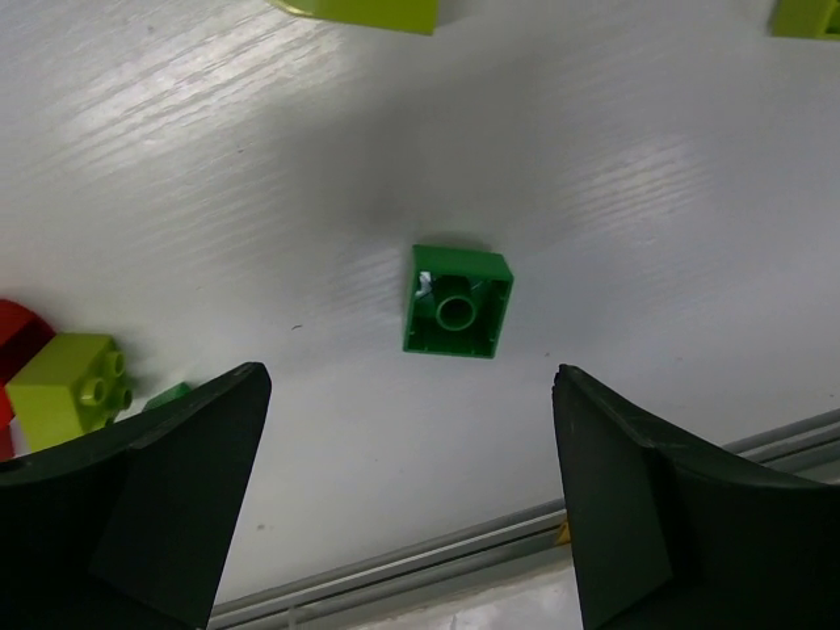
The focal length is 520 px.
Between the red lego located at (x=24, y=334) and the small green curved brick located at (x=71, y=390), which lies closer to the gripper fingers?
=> the small green curved brick
